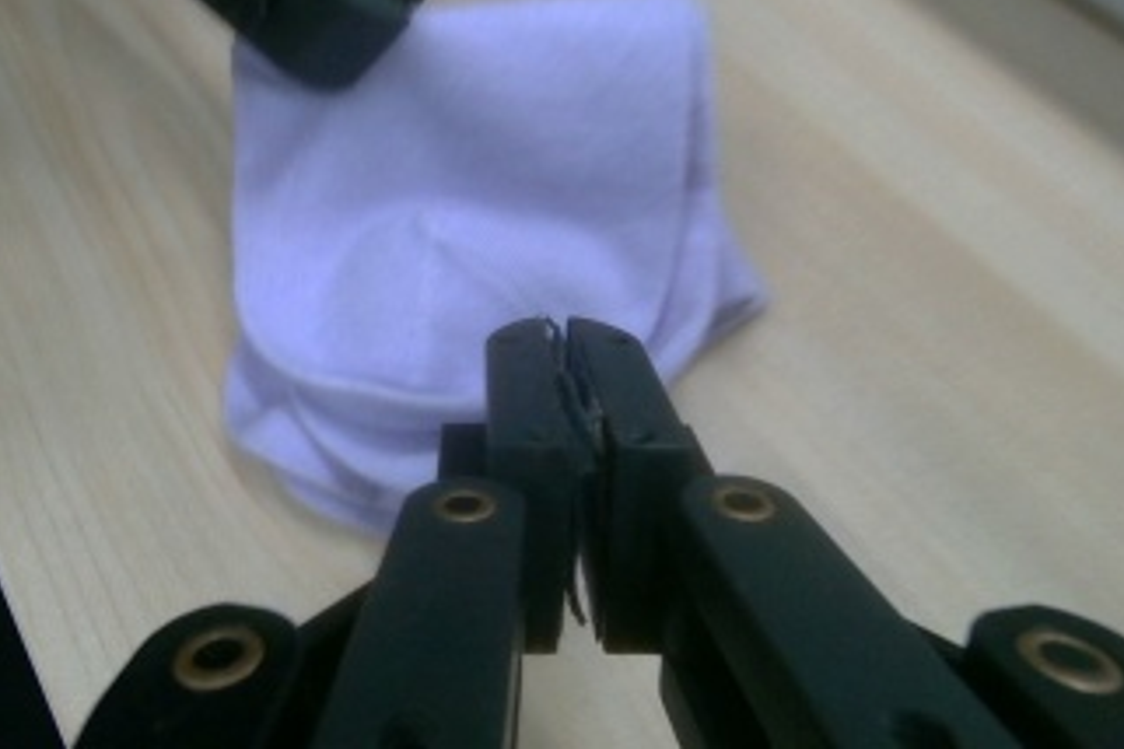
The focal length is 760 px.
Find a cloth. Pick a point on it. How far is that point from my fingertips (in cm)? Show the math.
Where the fingertips would meet: at (545, 373), depth ≈ 11.2 cm
Cloth: at (474, 197), depth ≈ 13.2 cm
Ahead = object depth − fingertip depth = 13.2 − 11.2 = 2.0 cm
Right of the fingertips ≈ -1.1 cm
Down from the fingertips ≈ -2.9 cm
Total distance = √(ahead² + right² + down²) = √(2.0² + (-1.1)² + (-2.9)²) = 3.7 cm
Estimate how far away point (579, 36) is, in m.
0.13
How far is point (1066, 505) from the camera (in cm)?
13.3
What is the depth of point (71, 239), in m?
0.17
